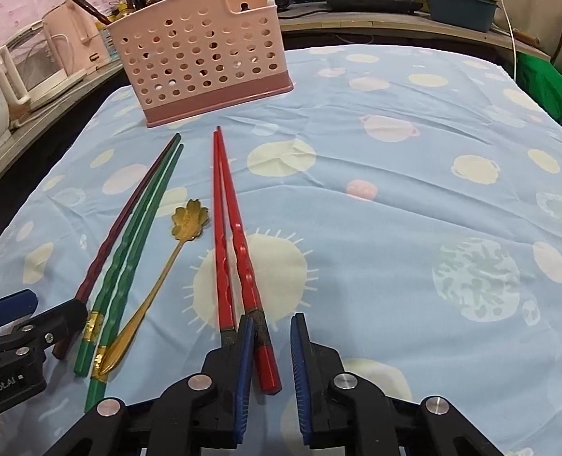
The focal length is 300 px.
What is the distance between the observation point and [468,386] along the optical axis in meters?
0.093

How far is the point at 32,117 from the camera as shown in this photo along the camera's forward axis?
416mm

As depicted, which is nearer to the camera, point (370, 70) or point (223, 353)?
point (223, 353)

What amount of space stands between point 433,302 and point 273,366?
0.078 metres

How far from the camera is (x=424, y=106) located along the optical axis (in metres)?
0.252

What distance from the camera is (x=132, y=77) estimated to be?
28.8cm

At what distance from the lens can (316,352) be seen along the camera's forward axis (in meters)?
0.085

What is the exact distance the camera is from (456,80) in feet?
0.986

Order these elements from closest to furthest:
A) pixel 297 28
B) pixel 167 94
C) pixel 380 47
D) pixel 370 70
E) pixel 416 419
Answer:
pixel 416 419, pixel 167 94, pixel 370 70, pixel 380 47, pixel 297 28

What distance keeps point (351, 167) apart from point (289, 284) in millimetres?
99

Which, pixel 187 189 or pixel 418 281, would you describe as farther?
pixel 187 189

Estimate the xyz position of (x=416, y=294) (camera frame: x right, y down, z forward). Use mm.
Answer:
(64, 30, 128)

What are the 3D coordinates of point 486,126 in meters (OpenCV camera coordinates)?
(0.190, -0.098, 0.219)

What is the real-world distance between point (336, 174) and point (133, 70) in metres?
0.267

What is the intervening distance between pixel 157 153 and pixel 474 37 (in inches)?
28.54

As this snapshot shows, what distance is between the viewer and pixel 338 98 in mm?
284

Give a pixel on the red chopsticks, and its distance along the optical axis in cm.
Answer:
[242,255], 15.9 cm

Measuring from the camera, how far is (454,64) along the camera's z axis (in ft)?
1.157
